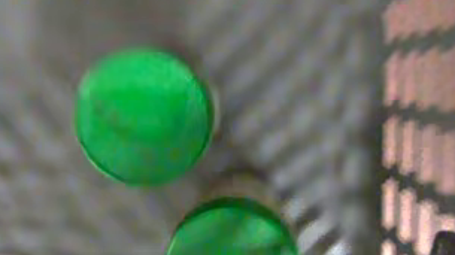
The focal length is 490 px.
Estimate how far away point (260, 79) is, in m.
0.308
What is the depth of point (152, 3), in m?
0.320
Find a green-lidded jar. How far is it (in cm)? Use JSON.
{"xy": [143, 99], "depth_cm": 22.5}
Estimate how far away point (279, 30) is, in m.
0.306
